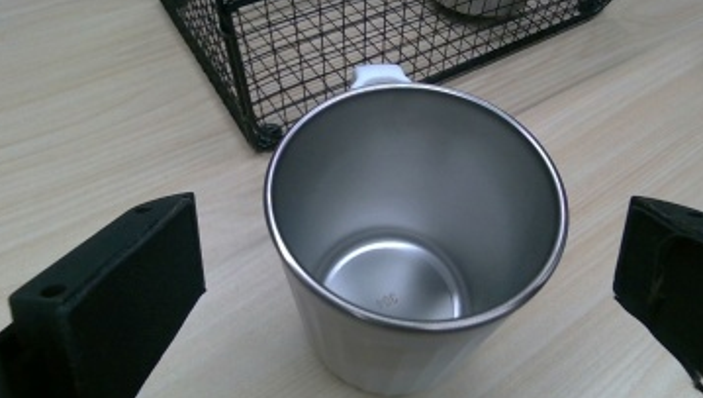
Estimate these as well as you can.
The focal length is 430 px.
What is the distance between pixel [214, 263] and the steel mug near [416, 246], measured point to point? Roughly is fine.
Roughly 10 cm in a straight line.
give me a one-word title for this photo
mug
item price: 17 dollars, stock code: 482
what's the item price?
the item price is 17 dollars.
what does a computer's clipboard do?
it temporarily holds stuff you copy or cut so you can paste it somewhere else.
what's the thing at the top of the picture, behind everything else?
it's a black wire mesh basket.
Which is nearest the camera out of pixel [30, 0] and pixel [214, 263]?
Pixel [214, 263] is the nearer one.
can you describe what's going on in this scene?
an empty metal mug with a light outside sits on a pale wood-look table, seen from above. two dark gripper fingers are on either side of it, and a black wire basket is behind it.
